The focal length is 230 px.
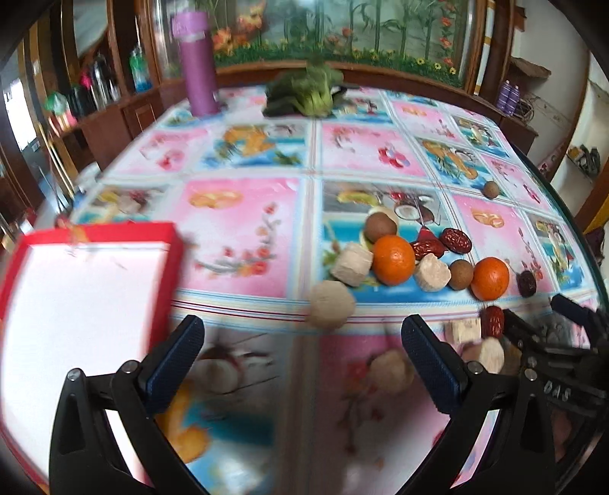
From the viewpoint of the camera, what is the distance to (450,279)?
0.476 feet

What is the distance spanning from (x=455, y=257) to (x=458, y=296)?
3.8 centimetres

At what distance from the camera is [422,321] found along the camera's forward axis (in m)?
0.097

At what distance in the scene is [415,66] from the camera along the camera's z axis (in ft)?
2.832

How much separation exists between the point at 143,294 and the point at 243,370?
0.308 ft

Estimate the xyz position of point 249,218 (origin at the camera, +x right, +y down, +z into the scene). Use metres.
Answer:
(-0.045, -0.027, 0.193)

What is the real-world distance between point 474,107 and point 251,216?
4.947 ft

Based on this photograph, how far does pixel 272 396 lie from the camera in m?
0.111

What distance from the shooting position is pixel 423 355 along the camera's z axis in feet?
0.271

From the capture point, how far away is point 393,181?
0.225 m

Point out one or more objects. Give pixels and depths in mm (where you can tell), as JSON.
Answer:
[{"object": "red box", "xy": [94, 274]}, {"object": "tablecloth", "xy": [244, 235], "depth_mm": 181}]

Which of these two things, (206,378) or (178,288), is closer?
(206,378)

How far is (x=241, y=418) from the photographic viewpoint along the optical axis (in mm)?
102

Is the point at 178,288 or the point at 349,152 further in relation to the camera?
the point at 349,152

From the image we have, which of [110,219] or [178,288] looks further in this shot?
[110,219]

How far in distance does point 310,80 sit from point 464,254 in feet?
0.984

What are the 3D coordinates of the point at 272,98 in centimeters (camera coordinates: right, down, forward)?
(-4.5, -23.0, 29.8)

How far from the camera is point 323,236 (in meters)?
0.181
